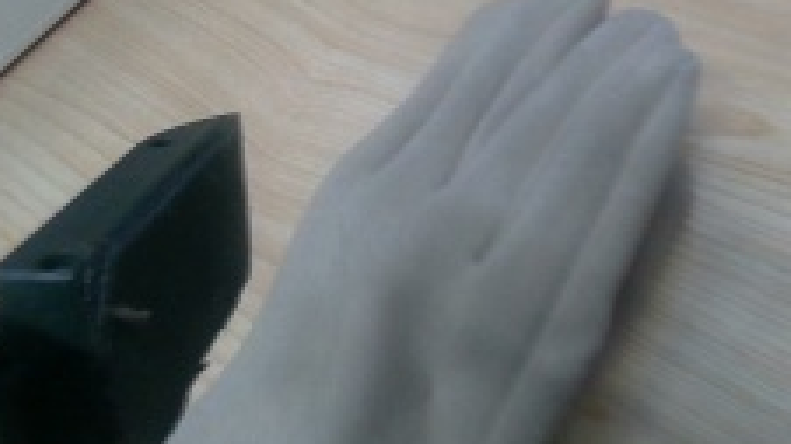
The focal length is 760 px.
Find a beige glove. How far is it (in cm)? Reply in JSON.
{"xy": [369, 431], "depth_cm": 17.0}
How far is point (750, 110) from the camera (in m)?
0.22
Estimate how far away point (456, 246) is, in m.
0.19
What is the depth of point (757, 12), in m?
0.24
